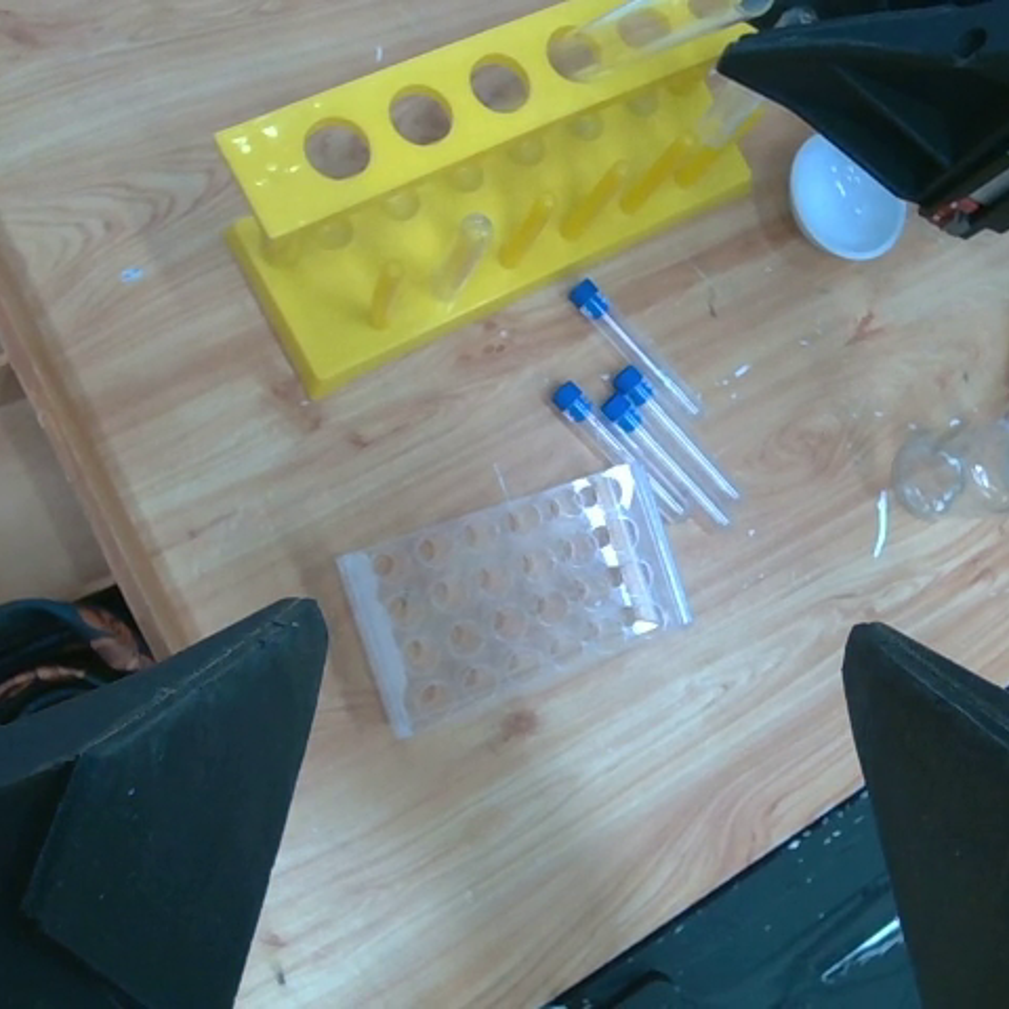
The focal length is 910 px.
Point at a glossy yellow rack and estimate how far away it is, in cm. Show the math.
Pixel: (398, 240)
Edge pixels: (246, 277), (720, 49)
Apparent size = sqrt((720 - 246)**2 + (277 - 49)**2) = 526 px
Physical size ~ 20.8 cm
Depth = focal length * physical size / apparent size = 910 * 20.8 / 526 = 36.0 cm
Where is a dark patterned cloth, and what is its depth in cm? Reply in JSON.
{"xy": [38, 650], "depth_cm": 28.3}
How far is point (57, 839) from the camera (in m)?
0.077
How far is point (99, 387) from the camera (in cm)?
35.9
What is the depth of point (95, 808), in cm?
8.2
